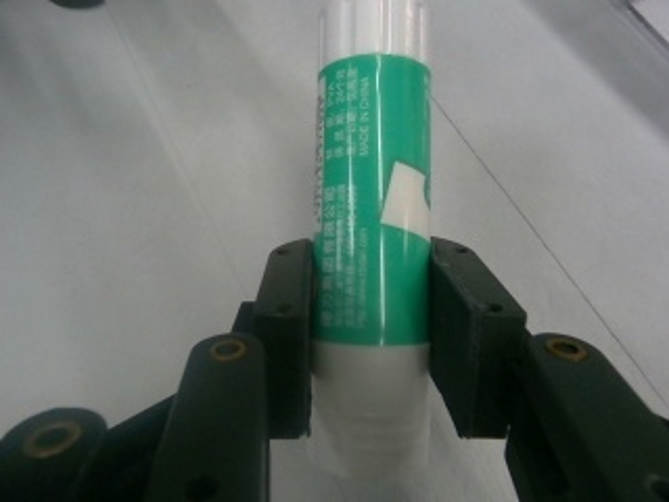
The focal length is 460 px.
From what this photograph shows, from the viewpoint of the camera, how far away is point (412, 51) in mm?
78

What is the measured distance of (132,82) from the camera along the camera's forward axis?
0.186m

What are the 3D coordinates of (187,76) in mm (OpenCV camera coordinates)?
(-60, -71, 183)

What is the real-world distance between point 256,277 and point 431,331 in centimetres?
8.6

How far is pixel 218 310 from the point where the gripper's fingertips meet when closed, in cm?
6.4

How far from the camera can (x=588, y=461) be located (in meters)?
0.048

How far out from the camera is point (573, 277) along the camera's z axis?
140mm

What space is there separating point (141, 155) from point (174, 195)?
0.024m

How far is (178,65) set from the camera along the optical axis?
18.5 cm

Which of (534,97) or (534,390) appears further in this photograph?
(534,97)

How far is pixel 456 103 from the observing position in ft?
0.531

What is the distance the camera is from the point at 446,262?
8.0cm

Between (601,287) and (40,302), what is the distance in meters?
0.192

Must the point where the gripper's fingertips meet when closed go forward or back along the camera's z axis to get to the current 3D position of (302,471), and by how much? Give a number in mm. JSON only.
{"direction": "forward", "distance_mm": 24}

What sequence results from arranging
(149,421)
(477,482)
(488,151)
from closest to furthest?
(149,421) < (477,482) < (488,151)

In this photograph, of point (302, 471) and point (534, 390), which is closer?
point (534, 390)

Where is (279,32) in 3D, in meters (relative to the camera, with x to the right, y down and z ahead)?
(-0.022, -0.088, 0.182)

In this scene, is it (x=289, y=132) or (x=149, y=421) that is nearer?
(x=149, y=421)

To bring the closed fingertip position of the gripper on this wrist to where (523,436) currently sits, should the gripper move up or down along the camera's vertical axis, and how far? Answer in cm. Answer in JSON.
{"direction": "down", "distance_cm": 2.0}

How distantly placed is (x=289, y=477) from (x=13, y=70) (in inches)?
8.12

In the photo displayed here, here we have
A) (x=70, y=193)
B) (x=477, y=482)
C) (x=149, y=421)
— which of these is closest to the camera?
(x=149, y=421)

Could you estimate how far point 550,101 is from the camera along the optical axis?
15.7 centimetres

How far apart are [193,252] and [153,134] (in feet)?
0.175

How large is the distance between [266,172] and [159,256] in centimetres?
4.9

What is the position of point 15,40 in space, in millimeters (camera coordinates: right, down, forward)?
(-145, -96, 203)

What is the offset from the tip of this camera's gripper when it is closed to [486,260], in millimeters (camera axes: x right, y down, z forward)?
(41, -3, 33)

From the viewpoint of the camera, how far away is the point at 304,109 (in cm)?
17.1
